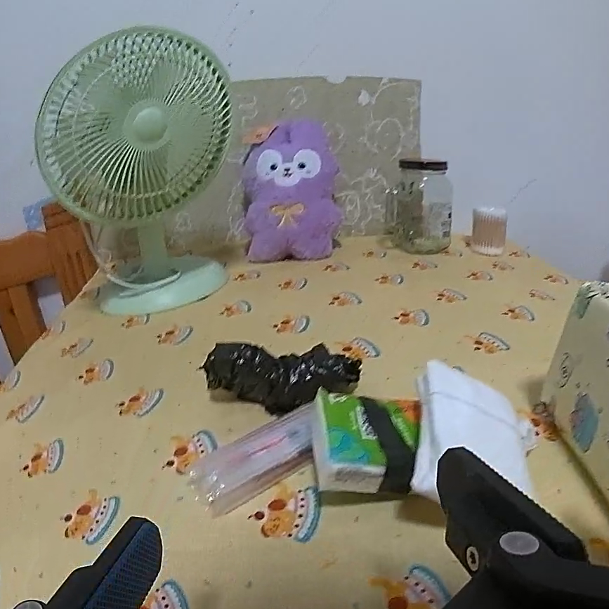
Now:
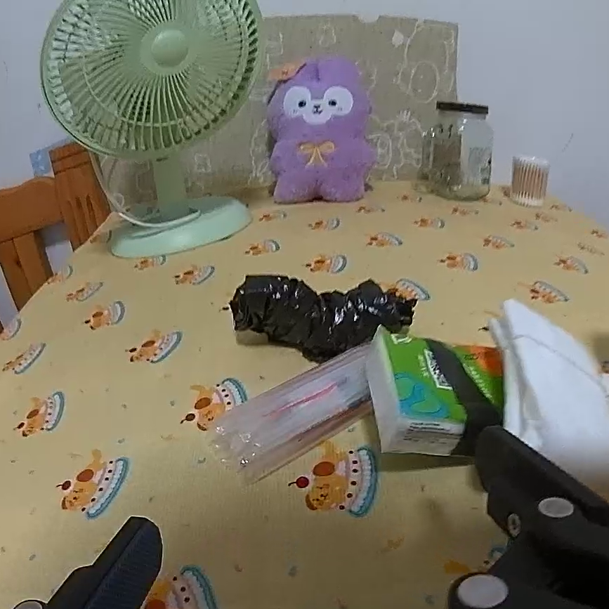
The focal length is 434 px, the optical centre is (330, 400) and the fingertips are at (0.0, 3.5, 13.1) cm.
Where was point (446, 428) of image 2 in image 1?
[368, 470]
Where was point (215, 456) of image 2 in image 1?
[190, 495]
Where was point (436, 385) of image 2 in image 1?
[362, 436]
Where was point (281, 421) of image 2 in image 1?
[242, 466]
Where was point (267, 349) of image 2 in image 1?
[236, 405]
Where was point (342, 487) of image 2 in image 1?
[290, 519]
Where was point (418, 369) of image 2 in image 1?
[349, 424]
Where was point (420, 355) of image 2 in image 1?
[352, 411]
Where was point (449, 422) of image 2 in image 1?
[371, 465]
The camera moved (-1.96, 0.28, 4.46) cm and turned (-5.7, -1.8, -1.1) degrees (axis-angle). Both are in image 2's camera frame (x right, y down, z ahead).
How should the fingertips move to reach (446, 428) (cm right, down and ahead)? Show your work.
Same point in image 1: (368, 470)
Lens distortion: small
Without the rotation = (368, 470) rotated by (5.7, 1.8, 1.1) degrees = (380, 427)
Disparity in x = 380 − 446 = -66 px
Pixels from centre = 380 − 330 = 50 px
Depth = (focal length × move right − pixels from centre × move ahead) ÷ disparity = (434 × (-1.96) − 50 × 4.46) ÷ (-66) = (-850.64 − 223) ÷ (-66) = -1073.64 ÷ (-66) = 16.3 cm
Right of the camera = (x − centre x) × depth ÷ focal length = (446 − 330) × 16.3 ÷ 434 = 4.4 cm
Down from the camera = (y − centre y) × depth ÷ focal length = (428 − 400) × 16.3 ÷ 434 = 1.1 cm
From the fingertips = (right, down, depth) − fingertips = (4.4, 1.1, 16.3) − (0.0, 3.5, 13.1) = (4.4, -2.4, 3.2) cm
If I closed now, would that point be between the fingertips? no
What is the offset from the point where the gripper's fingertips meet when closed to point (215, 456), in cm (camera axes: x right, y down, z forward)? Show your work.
Same point in image 1: (190, 495)
Lens distortion: small
Without the rotation = (190, 495) rotated by (5.7, 1.8, 1.1) degrees = (206, 447)
Disparity in x = 206 − 215 = -9 px, too small to triangulate
Estimated depth ≈ 19.8 cm
Right of the camera ≈ -5.4 cm
Down from the camera ≈ 2.7 cm
From the fingertips = (right, down, depth) − fingertips = (-5.4, 2.7, 19.8) − (0.0, 3.5, 13.1) = (-5.4, -0.8, 6.7) cm
If I closed now, would that point be between the fingertips? no
